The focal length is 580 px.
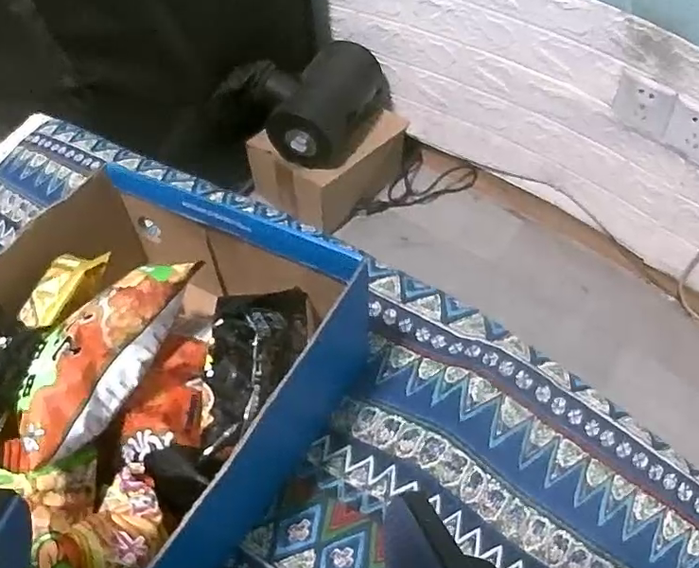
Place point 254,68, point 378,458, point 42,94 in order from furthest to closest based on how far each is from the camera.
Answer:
1. point 254,68
2. point 42,94
3. point 378,458

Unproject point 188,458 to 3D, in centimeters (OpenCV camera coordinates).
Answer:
(-8.6, 9.5, 30.1)

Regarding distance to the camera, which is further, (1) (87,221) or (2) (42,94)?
(2) (42,94)

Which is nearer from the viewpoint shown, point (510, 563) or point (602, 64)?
point (510, 563)

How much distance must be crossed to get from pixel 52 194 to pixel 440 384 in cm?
41.5

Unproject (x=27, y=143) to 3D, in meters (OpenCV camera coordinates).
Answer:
(-0.353, -0.170, 0.577)

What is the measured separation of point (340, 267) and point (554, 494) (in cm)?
20.2

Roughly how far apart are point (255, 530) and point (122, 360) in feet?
0.455

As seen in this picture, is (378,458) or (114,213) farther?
(114,213)

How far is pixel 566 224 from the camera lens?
96.2 centimetres

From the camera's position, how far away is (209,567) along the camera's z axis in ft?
1.001

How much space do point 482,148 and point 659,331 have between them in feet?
1.384

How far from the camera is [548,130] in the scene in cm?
86.8

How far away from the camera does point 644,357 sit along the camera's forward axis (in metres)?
0.835

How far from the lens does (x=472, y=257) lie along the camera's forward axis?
37.43 inches

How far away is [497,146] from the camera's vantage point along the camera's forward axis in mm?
957

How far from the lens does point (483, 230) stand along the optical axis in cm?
98.4

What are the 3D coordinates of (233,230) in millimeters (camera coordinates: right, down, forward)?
(-76, -36, 382)

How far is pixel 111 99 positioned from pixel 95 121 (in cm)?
3.6

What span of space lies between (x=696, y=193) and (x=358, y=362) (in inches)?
26.23

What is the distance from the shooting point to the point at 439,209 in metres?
1.013

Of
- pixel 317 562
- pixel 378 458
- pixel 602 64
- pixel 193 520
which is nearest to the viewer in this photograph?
pixel 193 520

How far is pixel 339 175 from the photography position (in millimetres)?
911
